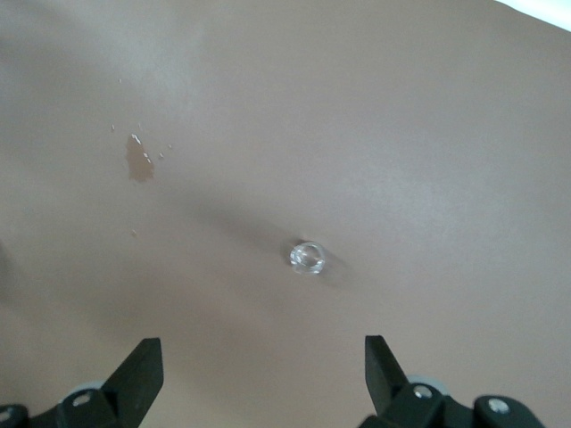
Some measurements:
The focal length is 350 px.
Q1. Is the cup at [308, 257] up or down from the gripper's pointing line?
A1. down

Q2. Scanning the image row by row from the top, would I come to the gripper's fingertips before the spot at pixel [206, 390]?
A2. yes

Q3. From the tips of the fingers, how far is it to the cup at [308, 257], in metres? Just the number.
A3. 0.432

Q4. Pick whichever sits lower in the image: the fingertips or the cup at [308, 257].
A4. the fingertips

